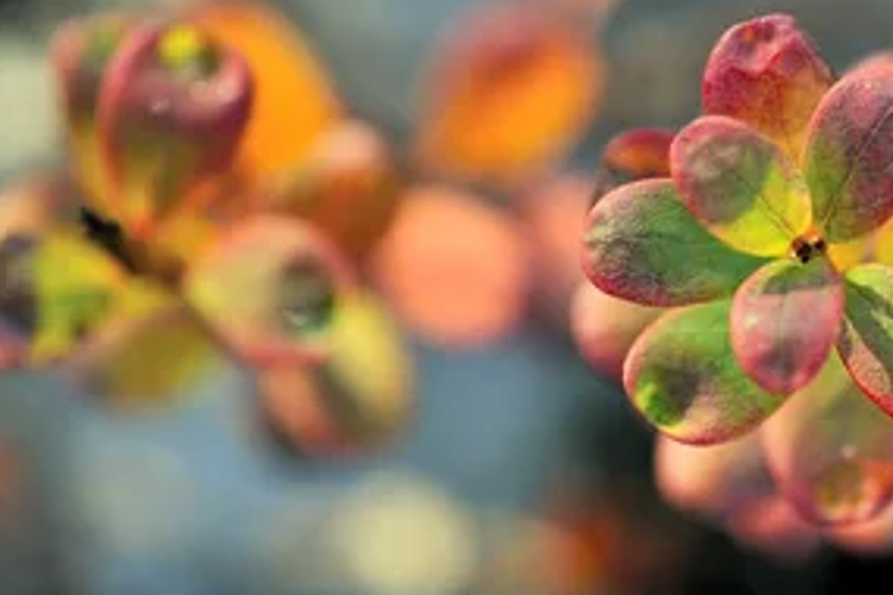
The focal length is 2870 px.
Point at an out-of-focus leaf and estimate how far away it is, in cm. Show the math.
Pixel: (167, 120)
Edge pixels: (130, 236), (198, 29)
Size in the image = √((198 - 130)² + (236 - 29)²) = 218 px
Physical size ≈ 1.7 cm
Distance from the camera = focal length × physical size / size in the image = 2870 × 1.7 / 218 = 22.4 cm
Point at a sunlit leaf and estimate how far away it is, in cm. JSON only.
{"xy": [29, 302], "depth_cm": 22.3}
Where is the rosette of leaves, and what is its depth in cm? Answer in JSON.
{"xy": [813, 274], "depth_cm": 19.4}
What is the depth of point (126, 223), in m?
0.225
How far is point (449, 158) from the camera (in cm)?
28.6
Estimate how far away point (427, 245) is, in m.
0.265
